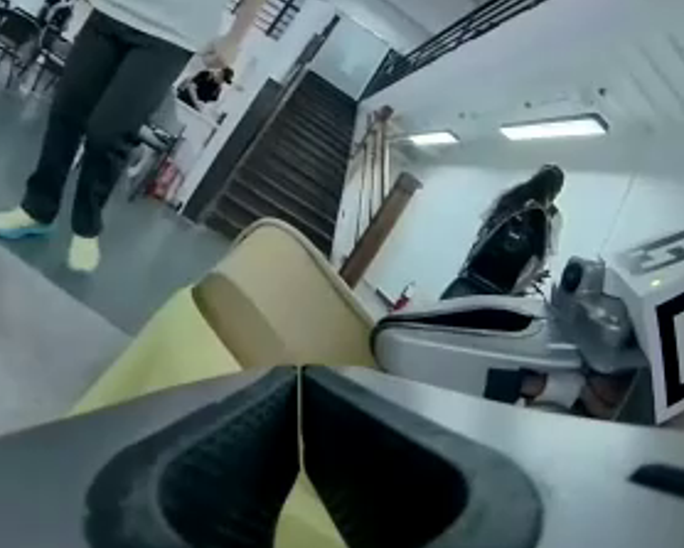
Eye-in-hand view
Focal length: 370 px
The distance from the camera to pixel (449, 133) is 432 cm.
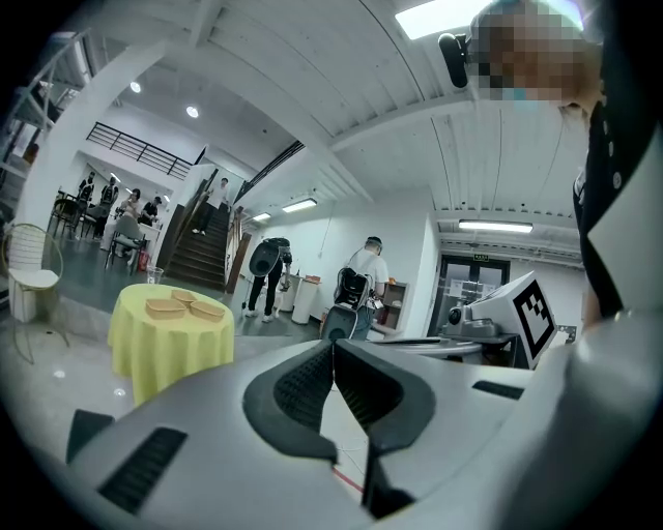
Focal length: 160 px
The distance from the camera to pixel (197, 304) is 64 cm.
